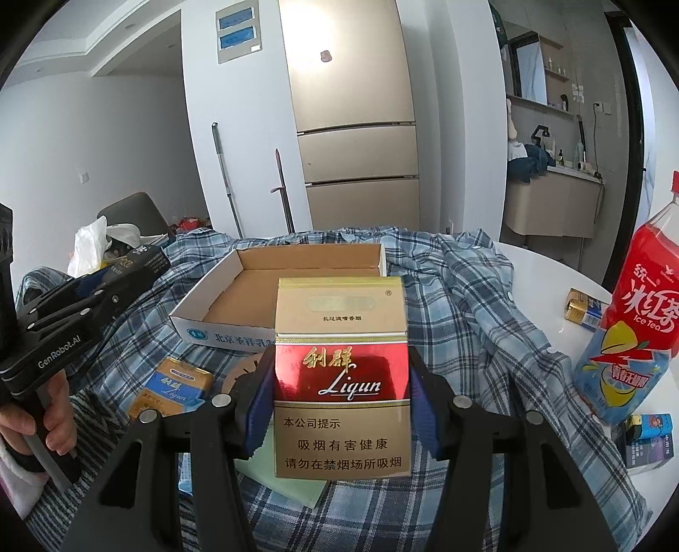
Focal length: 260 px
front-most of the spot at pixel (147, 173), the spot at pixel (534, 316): spot at pixel (534, 316)
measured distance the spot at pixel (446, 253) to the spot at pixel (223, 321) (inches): 12.0
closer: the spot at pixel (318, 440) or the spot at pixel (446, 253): spot at pixel (318, 440)
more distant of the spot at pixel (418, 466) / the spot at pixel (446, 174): spot at pixel (446, 174)
